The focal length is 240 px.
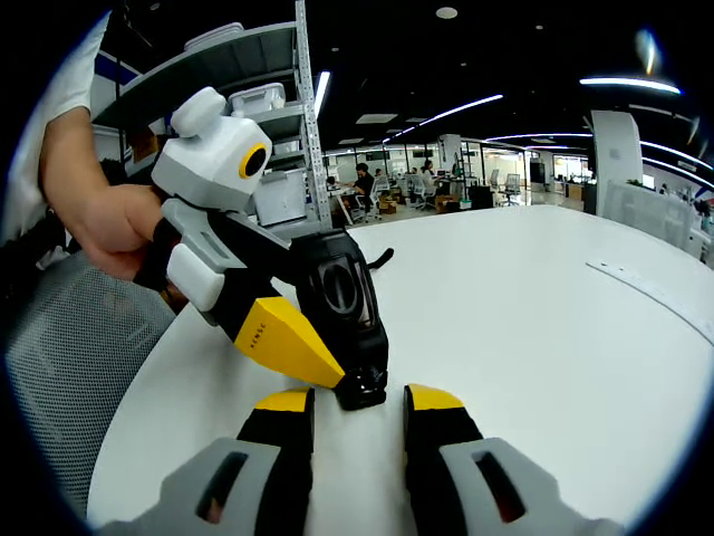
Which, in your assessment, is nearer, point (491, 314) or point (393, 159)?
point (491, 314)

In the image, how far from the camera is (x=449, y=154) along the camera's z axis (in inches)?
190.20

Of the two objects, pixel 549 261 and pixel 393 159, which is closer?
pixel 549 261

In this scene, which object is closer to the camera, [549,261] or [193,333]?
[193,333]

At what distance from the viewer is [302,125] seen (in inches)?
42.68

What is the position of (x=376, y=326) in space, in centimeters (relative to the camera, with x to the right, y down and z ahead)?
(0.8, 2.8, 12.7)

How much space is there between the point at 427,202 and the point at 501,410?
478.9 centimetres

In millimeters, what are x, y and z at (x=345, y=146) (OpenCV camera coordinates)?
(-398, -3101, 5104)

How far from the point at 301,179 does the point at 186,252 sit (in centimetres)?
113.8

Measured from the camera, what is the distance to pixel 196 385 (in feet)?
0.451

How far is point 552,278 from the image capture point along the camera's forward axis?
0.209 metres

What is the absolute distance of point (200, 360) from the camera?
0.549 ft

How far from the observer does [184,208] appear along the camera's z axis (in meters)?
0.101

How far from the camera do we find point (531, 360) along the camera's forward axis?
0.121 meters

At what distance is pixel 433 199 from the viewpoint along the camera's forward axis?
4.419m

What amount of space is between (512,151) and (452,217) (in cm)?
637.1

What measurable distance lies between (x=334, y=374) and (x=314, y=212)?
1.281m

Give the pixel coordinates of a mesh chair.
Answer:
(67, 381)
